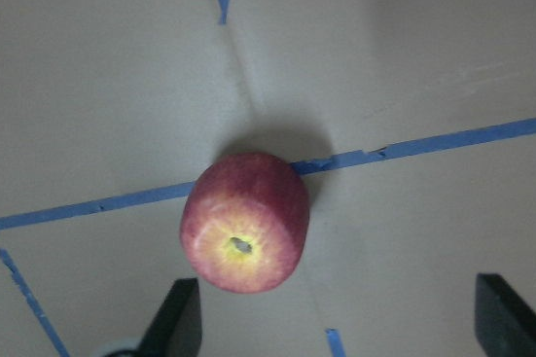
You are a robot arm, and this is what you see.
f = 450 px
Is the apple near column 244, row 221 leftward or rightward of the gripper?
A. right B. left

B

How far is it, along the gripper's heading, from the fingertips to the apple near column 244, row 221?
A. 30 millimetres B. 19 millimetres C. 48 millimetres D. 76 millimetres

D

